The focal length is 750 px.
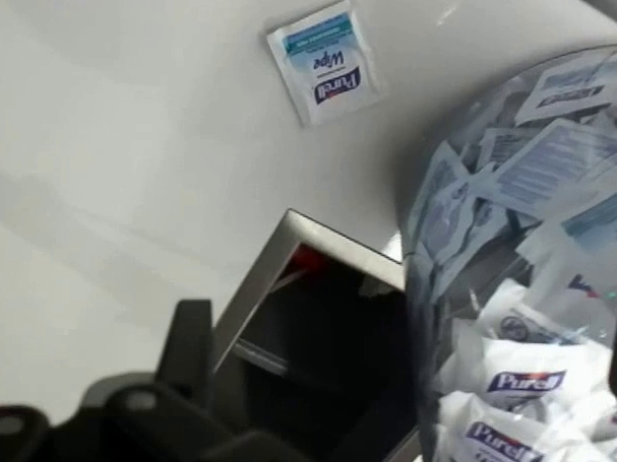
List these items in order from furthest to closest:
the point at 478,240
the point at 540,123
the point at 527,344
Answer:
the point at 540,123 → the point at 478,240 → the point at 527,344

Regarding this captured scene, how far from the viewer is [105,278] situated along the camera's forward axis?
0.490 meters

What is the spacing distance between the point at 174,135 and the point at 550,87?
0.206 m

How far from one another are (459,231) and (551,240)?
0.061 metres

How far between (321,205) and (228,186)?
2.28 inches

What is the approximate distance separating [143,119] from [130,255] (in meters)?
0.097

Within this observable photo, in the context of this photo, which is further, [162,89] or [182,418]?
[162,89]

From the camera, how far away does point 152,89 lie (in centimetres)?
42.0

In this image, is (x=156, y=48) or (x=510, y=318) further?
(x=156, y=48)

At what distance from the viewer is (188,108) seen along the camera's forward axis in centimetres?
42.5

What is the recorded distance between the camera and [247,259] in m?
0.477

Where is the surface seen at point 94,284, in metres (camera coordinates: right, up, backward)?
(-0.144, -0.036, -0.493)

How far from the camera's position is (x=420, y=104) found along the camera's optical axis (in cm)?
41.8

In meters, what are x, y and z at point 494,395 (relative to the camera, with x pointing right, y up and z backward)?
(0.071, -0.063, -0.289)

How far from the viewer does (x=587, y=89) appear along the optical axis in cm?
35.2

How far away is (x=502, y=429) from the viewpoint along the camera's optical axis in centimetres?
28.4

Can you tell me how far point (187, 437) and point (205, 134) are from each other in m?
0.344

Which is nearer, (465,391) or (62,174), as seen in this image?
(465,391)

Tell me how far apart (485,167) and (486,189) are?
0.78 inches

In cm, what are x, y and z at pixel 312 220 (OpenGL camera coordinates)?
(0.2, 0.6, -45.9)

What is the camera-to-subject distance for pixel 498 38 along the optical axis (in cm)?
39.8

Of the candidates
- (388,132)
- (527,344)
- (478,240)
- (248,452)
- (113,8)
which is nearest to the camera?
(248,452)

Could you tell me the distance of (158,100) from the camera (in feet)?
1.386
